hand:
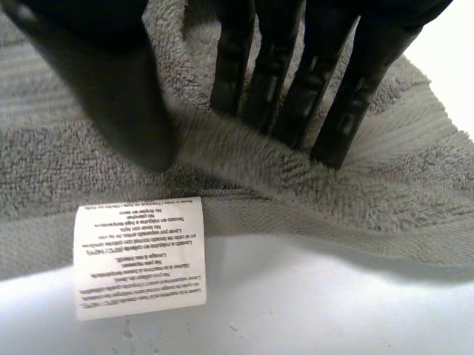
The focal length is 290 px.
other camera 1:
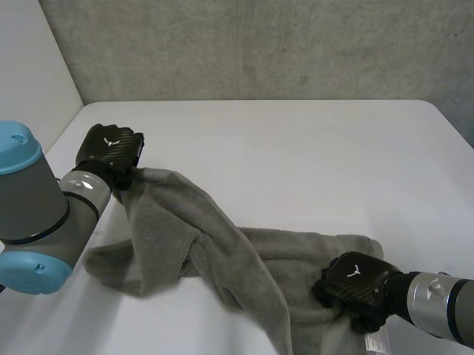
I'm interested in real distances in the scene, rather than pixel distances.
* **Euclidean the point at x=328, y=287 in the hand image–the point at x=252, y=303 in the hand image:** 3.7 centimetres.
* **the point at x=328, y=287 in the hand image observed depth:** 13.4 centimetres.
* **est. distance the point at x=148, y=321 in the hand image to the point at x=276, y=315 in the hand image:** 5.5 centimetres.
